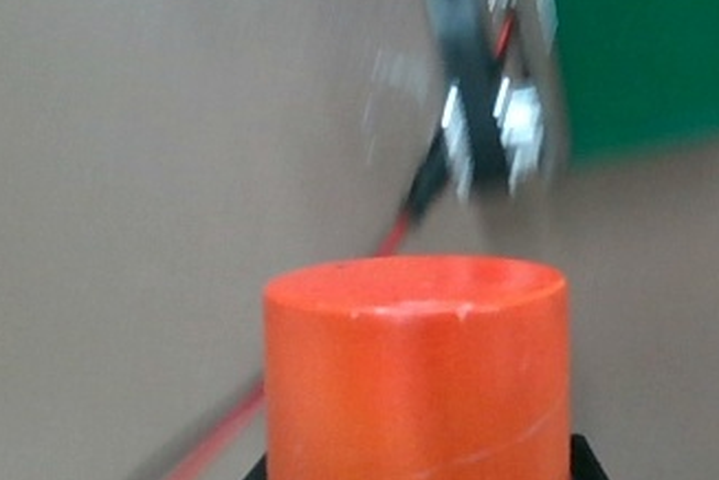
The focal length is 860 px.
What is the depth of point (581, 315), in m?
0.28
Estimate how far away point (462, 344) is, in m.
0.11
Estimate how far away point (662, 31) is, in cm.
20.4
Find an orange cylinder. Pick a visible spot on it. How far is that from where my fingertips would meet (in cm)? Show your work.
Where the fingertips would meet: at (433, 477), depth ≈ 16.4 cm
Orange cylinder: at (414, 366), depth ≈ 10.7 cm
Forward = object depth − fingertip depth = 10.7 − 16.4 = -5.7 cm
Right of the fingertips ≈ 0.1 cm
Down from the fingertips ≈ -3.6 cm
Total distance = √(forward² + right² + down²) = √((-5.7)² + 0.1² + (-3.6)²) = 6.7 cm
